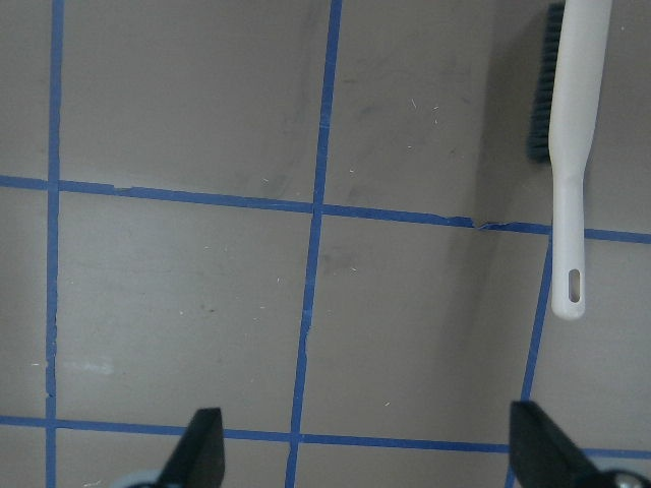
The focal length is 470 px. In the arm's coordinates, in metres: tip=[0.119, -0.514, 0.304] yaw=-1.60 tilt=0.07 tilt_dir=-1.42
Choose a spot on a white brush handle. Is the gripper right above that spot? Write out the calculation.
White brush handle: at (586, 17)
Where the gripper would land: (321, 276)
Offset right in the image ≈ 0.215 m
Offset up in the image ≈ 0.218 m
Image right, in the arm's axes = (cos(yaw), sin(yaw)) = (cos(-1.60), sin(-1.60)) = (-0.029, -1.000)
Image up, in the arm's axes = (-sin(yaw), cos(yaw)) = (1.000, -0.029)
Move = offset right * image right + offset up * image up = 0.215 * (-0.029, -1.000) + 0.218 * (1.000, -0.029) = (0.212, -0.221) m
Goal = tip + move = (0.119, -0.514) + (0.212, -0.221) = (0.331, -0.735) m
Length of the move = sqrt(0.212^2 + (-0.221)^2) = 0.306 m
Lined up (within 0.02 m)? 0.306 >= 0.02, so no
